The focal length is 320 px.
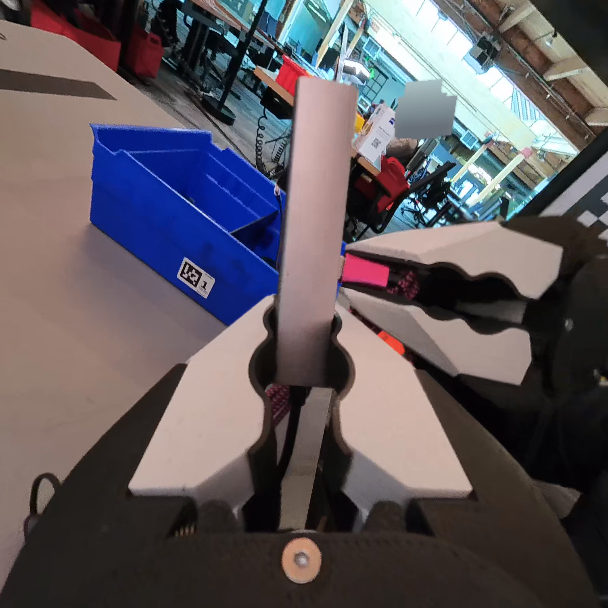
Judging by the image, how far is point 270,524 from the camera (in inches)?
9.60

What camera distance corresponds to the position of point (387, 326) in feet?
0.415

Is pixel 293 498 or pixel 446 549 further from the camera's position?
pixel 293 498

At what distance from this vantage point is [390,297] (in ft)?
0.409

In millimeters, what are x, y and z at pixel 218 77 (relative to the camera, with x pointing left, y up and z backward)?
(1086, 2845, -4474)

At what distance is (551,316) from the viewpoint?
15.6cm

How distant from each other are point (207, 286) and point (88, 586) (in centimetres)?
32.7

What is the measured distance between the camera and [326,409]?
14.77 inches

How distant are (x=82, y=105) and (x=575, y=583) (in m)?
0.730

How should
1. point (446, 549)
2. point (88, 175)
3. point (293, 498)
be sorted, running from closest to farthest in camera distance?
point (446, 549) < point (293, 498) < point (88, 175)

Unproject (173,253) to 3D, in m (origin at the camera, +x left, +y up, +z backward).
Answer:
(0.138, 0.051, -0.352)

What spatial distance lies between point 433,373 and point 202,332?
26.1 centimetres

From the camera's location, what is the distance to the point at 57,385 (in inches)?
9.14

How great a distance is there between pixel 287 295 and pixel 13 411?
0.717 ft

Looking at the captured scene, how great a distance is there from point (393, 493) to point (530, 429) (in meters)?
0.405

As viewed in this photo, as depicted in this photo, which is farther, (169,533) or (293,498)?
(293,498)

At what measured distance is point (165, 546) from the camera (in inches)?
1.86

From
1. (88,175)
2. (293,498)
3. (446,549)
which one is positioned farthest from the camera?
(88,175)

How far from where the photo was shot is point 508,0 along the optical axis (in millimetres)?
5170

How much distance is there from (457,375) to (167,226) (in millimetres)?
304

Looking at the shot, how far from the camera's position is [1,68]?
19.28 inches

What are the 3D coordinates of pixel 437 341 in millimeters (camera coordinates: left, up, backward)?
(-53, -16, -129)
